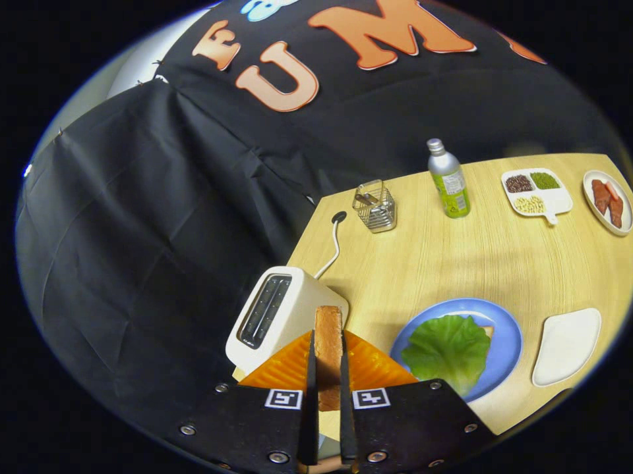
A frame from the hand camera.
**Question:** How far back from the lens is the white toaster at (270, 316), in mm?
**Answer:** The depth is 311 mm.

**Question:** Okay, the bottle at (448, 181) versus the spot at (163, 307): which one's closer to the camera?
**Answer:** Looks like the bottle at (448, 181).

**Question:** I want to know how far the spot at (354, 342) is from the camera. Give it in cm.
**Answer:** Roughly 11.9 cm from the viewpoint.

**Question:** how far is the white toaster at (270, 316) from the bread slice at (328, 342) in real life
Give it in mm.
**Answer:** ~222 mm

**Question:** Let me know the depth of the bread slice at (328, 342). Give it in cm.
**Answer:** It's 11.6 cm away.

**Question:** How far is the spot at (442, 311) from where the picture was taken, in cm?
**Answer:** 27.8 cm.

